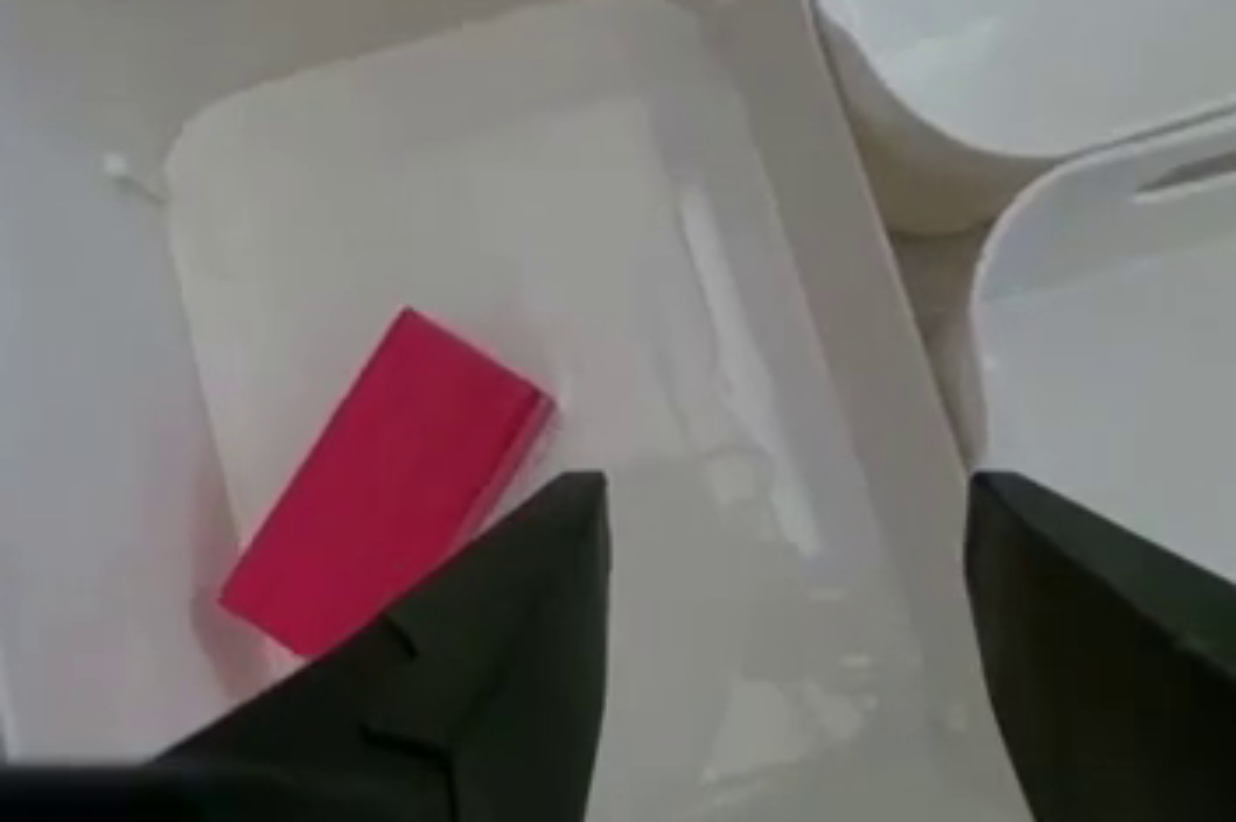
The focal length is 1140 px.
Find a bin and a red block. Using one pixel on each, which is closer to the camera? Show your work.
Bin: pixel (22, 334), depth: about 17.4 cm
Red block: pixel (379, 480), depth: about 20.0 cm
Depths: 17.4 < 20.0
Closer: bin
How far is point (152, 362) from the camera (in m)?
0.214
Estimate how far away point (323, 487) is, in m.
0.199
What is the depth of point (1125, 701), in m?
0.076
